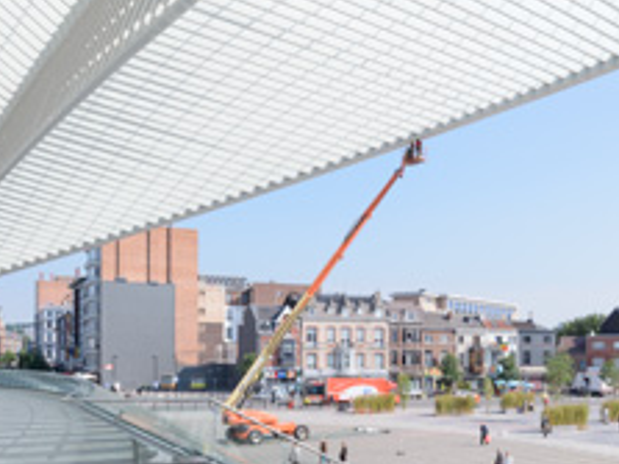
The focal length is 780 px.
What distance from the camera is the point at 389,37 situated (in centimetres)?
2178

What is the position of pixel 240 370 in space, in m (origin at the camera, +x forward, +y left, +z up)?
(76.31, 6.44, -13.68)

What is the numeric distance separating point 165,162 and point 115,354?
4895 cm

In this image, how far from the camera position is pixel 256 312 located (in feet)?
260

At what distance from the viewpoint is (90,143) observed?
29215mm

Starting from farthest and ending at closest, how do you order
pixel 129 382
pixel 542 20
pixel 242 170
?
pixel 129 382
pixel 242 170
pixel 542 20

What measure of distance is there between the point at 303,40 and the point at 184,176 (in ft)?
46.6

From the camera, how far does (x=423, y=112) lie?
27.6 m

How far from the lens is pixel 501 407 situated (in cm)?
5561

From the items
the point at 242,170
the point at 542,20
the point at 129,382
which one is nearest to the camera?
the point at 542,20

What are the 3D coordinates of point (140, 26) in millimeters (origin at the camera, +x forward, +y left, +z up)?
(19942, 3721, 4570)

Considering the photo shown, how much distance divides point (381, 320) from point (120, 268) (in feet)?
91.0

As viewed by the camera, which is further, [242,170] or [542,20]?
[242,170]

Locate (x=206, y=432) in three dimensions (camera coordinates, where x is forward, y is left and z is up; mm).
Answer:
(12690, 1622, -3271)

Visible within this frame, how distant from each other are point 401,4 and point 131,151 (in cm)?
1421

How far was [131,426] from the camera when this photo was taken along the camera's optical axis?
13.8 metres

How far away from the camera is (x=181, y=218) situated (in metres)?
41.2

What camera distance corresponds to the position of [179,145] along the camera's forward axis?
3086 cm

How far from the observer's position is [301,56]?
23110mm

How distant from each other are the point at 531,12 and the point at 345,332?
55.9m

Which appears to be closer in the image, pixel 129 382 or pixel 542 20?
pixel 542 20

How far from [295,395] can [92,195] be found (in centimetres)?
3053
